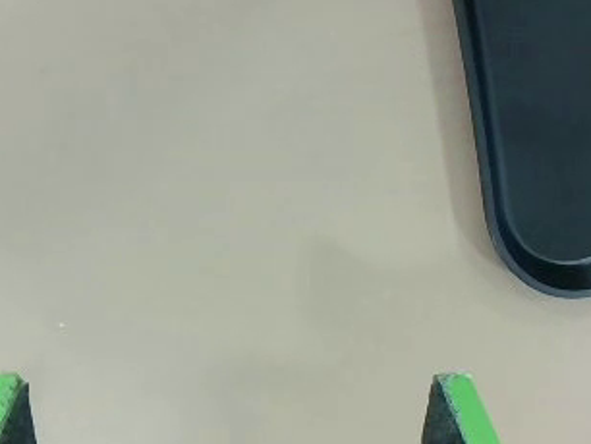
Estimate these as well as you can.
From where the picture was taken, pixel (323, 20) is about 0.315 meters away.
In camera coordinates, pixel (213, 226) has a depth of 0.335 meters.
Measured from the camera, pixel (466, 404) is 0.123 meters away.
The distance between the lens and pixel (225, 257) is 0.340 meters.
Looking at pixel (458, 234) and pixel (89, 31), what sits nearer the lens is pixel (89, 31).
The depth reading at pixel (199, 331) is 0.349 meters.
